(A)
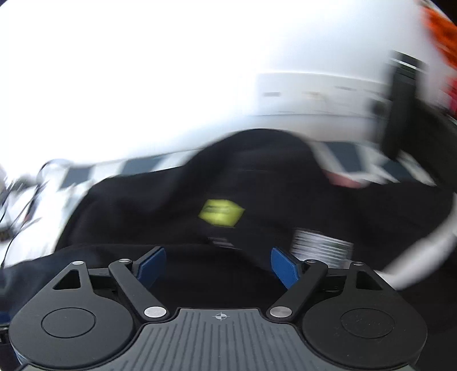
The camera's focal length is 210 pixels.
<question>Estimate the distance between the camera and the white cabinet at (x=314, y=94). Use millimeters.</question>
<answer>379</answer>
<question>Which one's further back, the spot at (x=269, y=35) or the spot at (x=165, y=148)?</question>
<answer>spot at (x=165, y=148)</answer>
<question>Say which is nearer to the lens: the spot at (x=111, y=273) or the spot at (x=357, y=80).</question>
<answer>spot at (x=111, y=273)</answer>
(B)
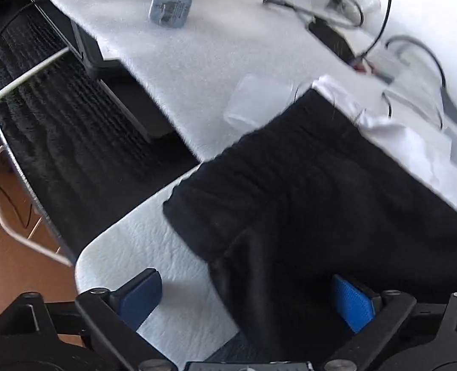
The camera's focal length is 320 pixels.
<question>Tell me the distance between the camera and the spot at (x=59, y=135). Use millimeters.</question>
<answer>187</answer>
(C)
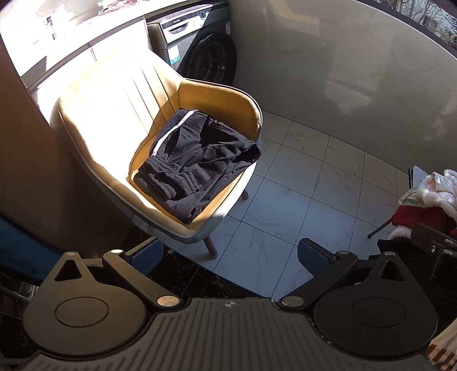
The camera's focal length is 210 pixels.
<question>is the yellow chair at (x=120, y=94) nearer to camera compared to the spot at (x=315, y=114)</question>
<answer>Yep</answer>
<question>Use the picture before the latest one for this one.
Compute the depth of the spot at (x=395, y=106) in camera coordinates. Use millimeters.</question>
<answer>341</answer>
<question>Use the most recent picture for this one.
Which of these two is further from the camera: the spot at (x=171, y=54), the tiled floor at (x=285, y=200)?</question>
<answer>tiled floor at (x=285, y=200)</answer>
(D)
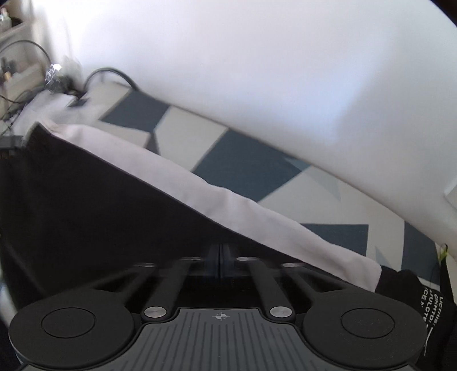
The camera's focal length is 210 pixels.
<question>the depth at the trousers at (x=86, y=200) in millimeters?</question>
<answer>178</answer>
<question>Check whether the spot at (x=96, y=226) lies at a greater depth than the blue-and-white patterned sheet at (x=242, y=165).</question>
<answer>Nope</answer>
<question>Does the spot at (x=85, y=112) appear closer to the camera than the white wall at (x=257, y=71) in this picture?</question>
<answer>Nope</answer>
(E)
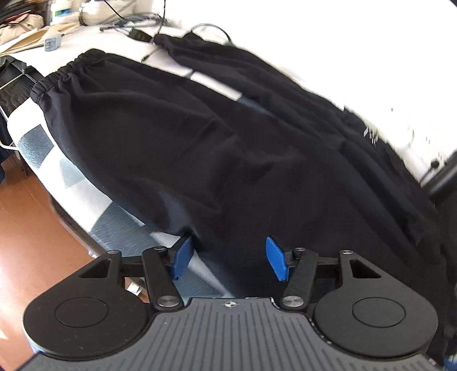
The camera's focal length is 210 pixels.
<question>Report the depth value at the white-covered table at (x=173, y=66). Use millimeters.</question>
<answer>353</answer>
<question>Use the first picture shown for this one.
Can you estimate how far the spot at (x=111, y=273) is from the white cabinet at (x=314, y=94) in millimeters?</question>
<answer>460</answer>
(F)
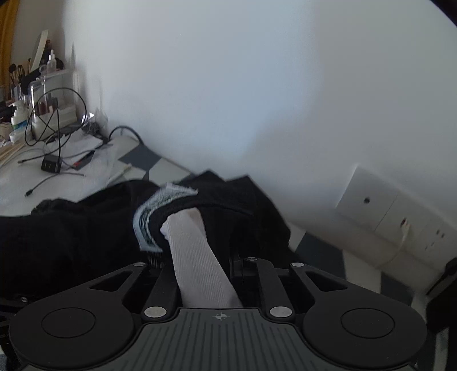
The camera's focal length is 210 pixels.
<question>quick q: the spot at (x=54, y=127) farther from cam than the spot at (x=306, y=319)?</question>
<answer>Yep</answer>
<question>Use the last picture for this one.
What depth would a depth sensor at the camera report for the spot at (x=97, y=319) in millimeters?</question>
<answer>46</answer>
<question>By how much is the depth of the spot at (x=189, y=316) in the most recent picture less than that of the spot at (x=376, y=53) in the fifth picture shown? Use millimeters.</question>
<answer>326</answer>
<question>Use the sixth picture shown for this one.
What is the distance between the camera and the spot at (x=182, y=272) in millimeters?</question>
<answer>78</answer>
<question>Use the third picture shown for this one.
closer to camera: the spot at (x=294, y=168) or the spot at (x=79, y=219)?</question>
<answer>spot at (x=79, y=219)</answer>
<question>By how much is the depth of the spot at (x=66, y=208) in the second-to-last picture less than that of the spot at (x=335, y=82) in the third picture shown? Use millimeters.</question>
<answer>961</answer>
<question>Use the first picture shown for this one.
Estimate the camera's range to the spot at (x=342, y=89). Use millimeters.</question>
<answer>362</answer>
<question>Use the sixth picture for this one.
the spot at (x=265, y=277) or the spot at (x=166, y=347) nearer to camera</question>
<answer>spot at (x=166, y=347)</answer>
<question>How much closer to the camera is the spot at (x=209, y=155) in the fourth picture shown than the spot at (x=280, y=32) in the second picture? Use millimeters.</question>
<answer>63</answer>
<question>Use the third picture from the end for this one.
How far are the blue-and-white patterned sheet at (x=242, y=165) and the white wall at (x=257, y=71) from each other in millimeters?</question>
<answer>103</answer>
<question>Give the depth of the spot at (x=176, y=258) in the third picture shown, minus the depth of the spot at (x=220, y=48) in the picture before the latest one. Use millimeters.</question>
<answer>614</answer>
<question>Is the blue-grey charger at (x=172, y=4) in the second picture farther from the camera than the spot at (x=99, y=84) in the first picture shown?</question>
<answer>Nope</answer>
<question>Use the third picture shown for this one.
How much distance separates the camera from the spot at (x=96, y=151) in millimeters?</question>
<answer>587</answer>
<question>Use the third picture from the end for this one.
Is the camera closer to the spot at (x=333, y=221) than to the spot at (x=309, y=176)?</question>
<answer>Yep</answer>
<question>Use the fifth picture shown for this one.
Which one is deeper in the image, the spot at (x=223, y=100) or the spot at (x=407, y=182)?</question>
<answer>spot at (x=407, y=182)</answer>
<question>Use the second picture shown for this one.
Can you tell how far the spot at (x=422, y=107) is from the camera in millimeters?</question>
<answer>381</answer>
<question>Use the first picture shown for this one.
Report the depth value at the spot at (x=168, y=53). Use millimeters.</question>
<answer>329</answer>
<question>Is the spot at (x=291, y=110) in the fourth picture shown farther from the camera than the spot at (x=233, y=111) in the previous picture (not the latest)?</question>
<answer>Nope</answer>
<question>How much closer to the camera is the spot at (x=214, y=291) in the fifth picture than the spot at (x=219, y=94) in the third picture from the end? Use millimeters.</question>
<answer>71</answer>
